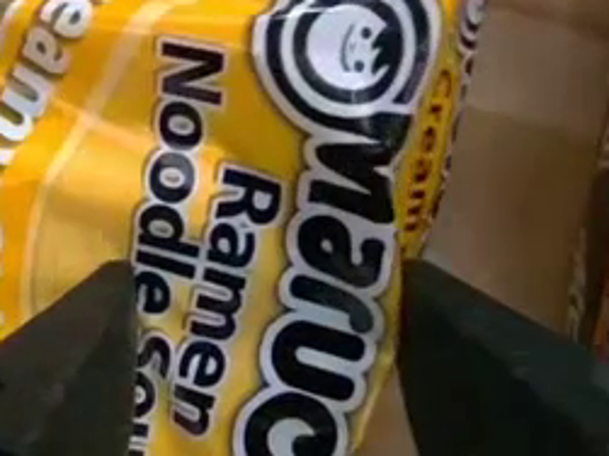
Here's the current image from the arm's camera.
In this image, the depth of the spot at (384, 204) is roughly 9.4 centimetres.
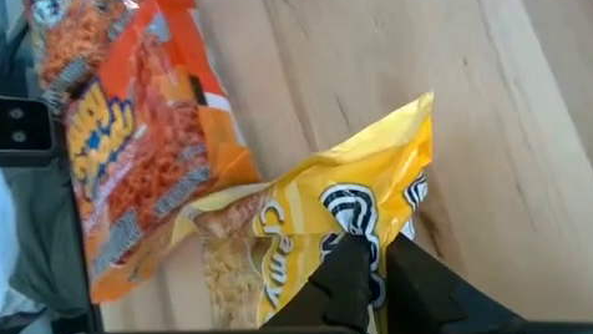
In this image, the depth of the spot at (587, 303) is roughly 10.1 centimetres.
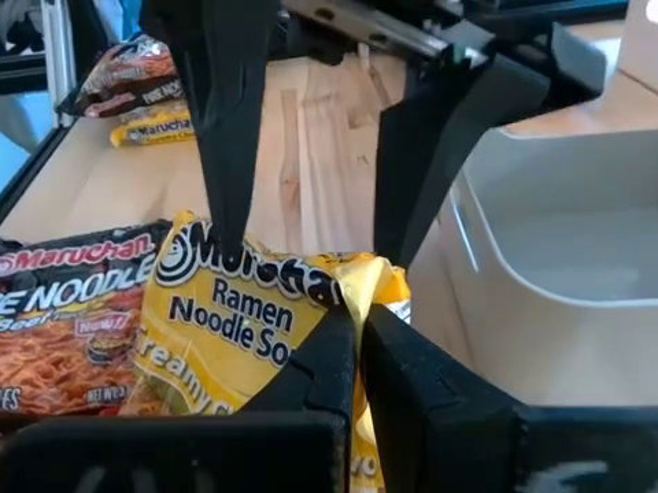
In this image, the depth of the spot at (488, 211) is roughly 27.7 centimetres.
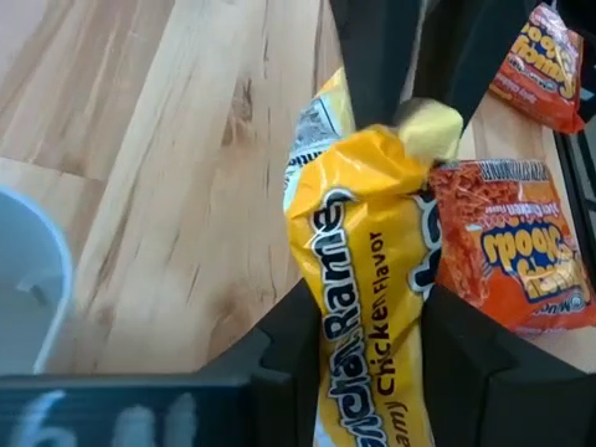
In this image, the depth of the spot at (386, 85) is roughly 7.7 centimetres.
